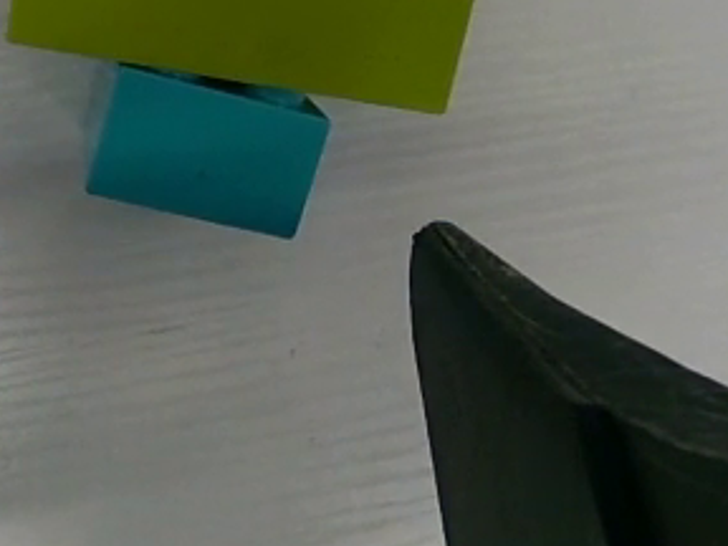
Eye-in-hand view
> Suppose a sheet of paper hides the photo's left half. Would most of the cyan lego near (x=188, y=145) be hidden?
Yes.
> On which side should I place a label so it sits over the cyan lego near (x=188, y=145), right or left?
Left.
